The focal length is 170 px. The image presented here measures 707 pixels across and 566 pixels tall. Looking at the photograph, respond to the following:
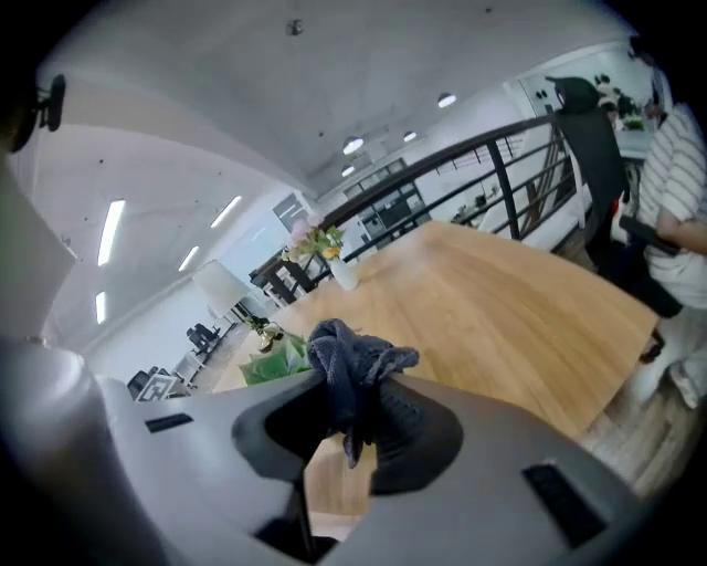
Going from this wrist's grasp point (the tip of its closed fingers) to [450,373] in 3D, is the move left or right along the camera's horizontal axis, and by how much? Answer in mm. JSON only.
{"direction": "right", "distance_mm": 141}

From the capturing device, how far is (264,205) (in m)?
4.212

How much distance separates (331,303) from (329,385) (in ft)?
1.663

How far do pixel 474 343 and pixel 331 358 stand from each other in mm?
224

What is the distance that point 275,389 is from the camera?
66mm

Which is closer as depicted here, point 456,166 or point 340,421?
point 340,421

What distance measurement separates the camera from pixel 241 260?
4470mm

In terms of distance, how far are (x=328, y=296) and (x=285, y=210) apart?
15.641ft

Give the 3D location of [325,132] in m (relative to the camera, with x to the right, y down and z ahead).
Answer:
(-0.630, -3.627, 3.076)

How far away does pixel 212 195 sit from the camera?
2.956m

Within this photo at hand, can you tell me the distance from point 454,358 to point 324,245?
0.473 m

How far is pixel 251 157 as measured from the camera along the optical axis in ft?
4.742

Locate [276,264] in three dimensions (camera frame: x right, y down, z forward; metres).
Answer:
(-0.400, -0.116, 0.838)

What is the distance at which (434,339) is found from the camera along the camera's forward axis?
0.252m

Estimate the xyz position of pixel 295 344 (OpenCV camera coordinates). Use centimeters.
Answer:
(-8.5, 8.7, 23.8)

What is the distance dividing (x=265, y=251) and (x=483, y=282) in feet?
17.129

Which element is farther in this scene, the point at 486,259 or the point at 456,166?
the point at 456,166

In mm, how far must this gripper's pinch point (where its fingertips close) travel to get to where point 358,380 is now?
21

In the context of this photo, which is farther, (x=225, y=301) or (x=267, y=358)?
(x=225, y=301)

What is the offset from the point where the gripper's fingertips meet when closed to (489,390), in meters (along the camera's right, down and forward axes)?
(0.170, 0.071, 0.039)

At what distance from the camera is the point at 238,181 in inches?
126.68

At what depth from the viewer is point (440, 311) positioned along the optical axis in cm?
29.1

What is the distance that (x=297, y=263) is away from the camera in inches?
34.35

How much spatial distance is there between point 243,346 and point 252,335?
7.9 cm

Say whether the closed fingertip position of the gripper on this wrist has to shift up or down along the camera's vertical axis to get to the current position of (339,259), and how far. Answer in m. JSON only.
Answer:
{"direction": "up", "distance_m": 0.146}

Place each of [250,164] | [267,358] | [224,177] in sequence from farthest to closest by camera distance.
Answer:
1. [224,177]
2. [250,164]
3. [267,358]

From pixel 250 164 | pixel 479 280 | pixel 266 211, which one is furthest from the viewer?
pixel 266 211
